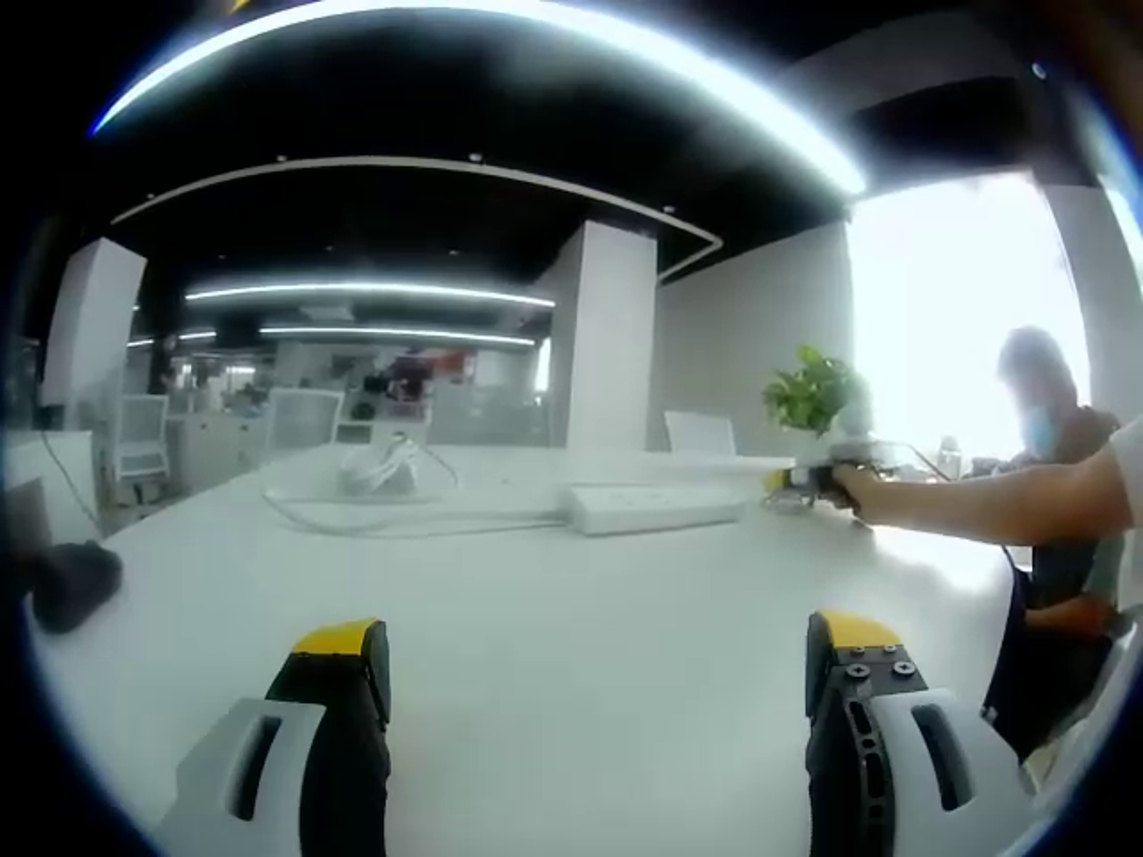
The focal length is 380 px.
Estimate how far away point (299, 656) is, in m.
0.067
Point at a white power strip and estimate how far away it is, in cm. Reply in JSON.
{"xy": [604, 509], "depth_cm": 35.4}
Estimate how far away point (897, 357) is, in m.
1.457
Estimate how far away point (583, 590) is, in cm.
24.1
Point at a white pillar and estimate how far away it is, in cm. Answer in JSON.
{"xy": [600, 284], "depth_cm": 276.7}
